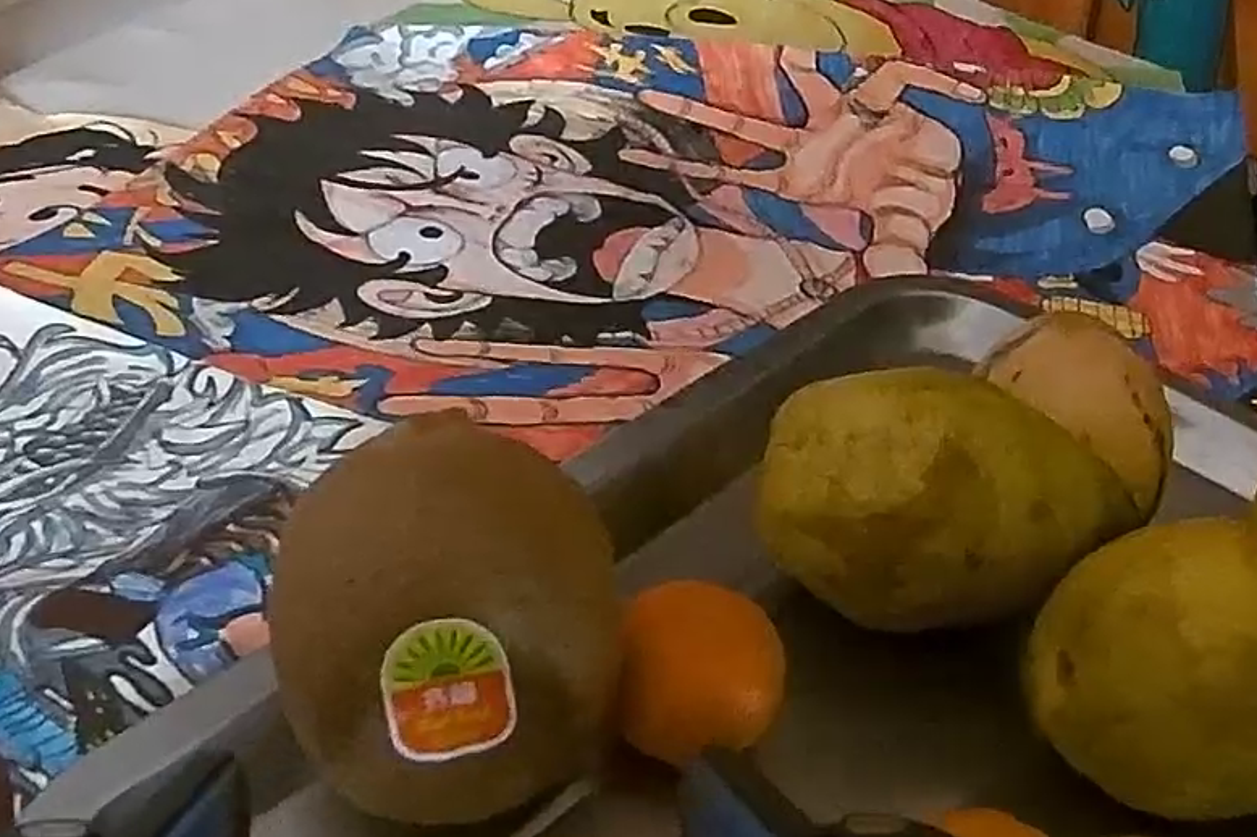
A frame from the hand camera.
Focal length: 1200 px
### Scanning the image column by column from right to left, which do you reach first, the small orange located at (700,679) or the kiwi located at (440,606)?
The small orange.

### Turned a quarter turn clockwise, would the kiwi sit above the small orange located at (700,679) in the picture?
Yes.

